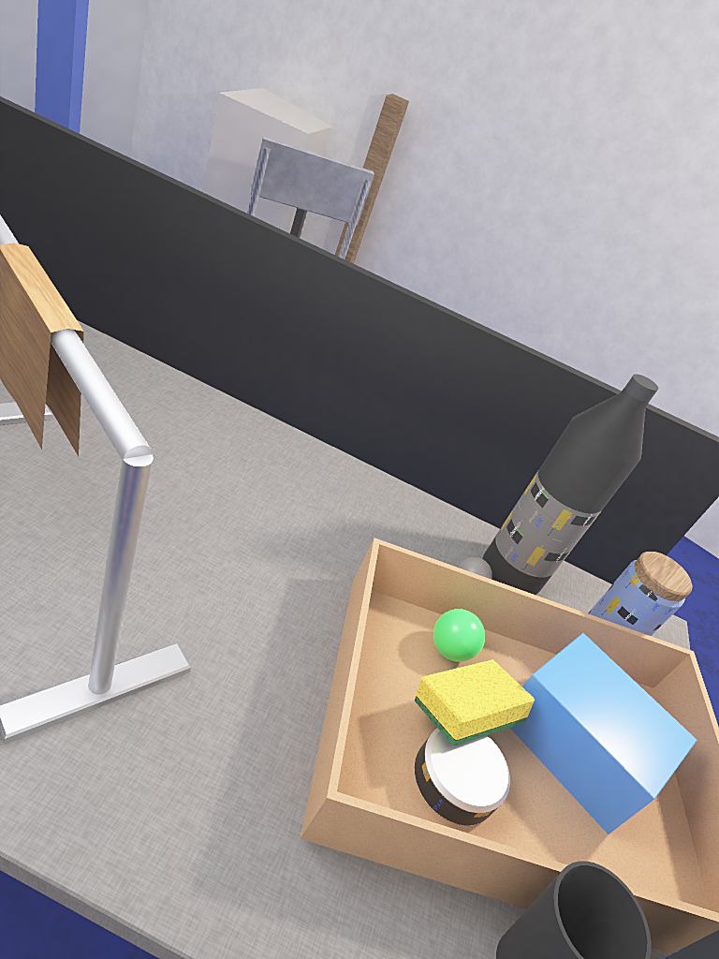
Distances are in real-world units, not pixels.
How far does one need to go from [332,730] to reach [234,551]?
258 mm

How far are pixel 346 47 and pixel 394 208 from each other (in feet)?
2.33

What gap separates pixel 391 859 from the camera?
550 mm

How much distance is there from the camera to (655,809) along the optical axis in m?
0.69

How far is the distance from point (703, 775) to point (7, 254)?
815mm

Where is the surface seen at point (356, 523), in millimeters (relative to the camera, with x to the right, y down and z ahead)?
(-4, 58, 869)

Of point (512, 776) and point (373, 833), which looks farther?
point (512, 776)

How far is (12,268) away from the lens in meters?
0.52

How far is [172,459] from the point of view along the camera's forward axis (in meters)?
0.85

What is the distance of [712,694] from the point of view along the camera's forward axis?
2221 mm

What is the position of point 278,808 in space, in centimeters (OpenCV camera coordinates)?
(-6.8, 27.8, 56.4)

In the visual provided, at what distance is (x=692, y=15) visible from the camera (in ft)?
7.45

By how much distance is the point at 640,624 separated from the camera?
768 millimetres

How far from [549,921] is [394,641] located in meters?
0.32

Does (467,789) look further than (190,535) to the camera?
No

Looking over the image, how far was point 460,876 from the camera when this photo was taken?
0.55m

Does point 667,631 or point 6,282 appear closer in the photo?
point 6,282
